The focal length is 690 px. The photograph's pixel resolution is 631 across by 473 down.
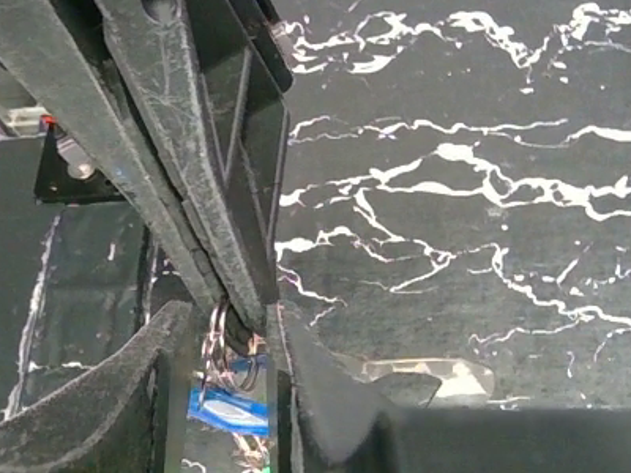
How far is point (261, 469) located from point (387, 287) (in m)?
0.120

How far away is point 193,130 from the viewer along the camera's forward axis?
15.0cm

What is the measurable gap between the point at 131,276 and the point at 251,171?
250 millimetres

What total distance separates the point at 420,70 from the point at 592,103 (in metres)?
0.107

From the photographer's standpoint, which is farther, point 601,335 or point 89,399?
point 601,335

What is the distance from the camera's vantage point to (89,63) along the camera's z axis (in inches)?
5.86

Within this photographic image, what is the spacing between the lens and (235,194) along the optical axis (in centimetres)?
16.5

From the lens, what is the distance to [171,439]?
0.117 metres

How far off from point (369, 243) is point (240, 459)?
14.2 centimetres

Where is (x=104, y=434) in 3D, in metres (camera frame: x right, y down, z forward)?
(-0.023, 0.022, 0.074)

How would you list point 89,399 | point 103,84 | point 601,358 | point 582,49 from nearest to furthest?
point 89,399, point 103,84, point 601,358, point 582,49

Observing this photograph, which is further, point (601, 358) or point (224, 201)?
point (601, 358)

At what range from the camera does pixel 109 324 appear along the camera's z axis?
0.403 meters

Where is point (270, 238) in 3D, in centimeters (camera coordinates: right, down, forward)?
(-1.2, 0.1, 17.7)

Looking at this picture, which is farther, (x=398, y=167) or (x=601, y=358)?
(x=398, y=167)

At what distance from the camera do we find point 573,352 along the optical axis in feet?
1.190

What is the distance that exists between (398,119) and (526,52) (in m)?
0.095

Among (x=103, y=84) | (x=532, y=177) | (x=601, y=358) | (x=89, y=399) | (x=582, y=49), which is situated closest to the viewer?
(x=89, y=399)

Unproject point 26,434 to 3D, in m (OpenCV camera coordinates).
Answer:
(-0.032, 0.022, 0.073)

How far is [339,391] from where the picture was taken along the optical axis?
92 millimetres

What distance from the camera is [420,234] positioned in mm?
404

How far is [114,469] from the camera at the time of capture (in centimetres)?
7.1

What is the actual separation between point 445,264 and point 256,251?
0.808 feet
